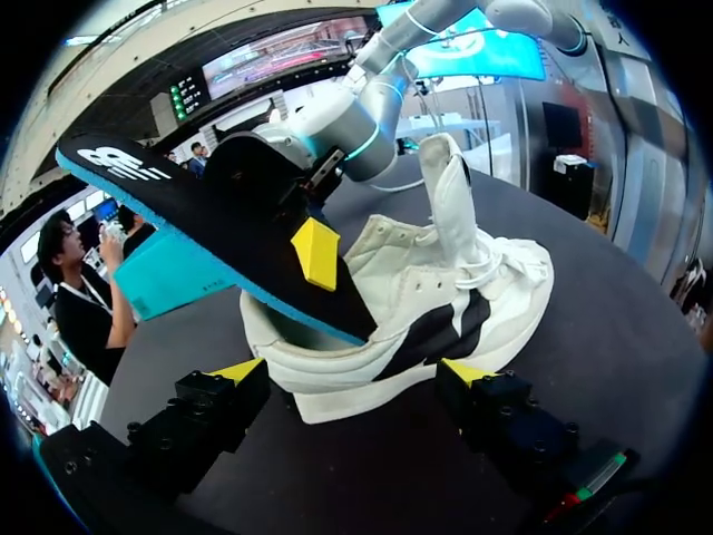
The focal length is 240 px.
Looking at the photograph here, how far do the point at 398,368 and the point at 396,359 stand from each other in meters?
0.01

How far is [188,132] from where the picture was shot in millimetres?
5010

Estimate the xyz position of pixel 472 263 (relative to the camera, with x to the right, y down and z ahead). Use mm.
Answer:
(78, -6, 141)

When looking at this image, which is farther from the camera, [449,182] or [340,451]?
[340,451]

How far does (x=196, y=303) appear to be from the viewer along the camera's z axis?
0.38 m

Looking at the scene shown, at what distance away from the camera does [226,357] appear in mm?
253

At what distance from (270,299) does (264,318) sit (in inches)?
1.98

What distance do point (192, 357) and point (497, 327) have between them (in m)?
0.37

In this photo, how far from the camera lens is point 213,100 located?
4.65 m

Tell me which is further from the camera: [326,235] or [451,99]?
[451,99]

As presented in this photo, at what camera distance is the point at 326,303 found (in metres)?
0.12

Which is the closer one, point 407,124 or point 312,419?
point 312,419

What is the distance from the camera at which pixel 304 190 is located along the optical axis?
0.18 m

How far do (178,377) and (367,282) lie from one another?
293mm

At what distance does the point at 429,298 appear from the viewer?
13.3cm

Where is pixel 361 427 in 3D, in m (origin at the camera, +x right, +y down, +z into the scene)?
(0.006, 0.123, 0.159)

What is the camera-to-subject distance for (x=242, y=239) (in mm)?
110

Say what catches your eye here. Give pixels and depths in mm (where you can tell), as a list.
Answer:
- insole (213, 213)
- shoe (446, 307): 139 mm
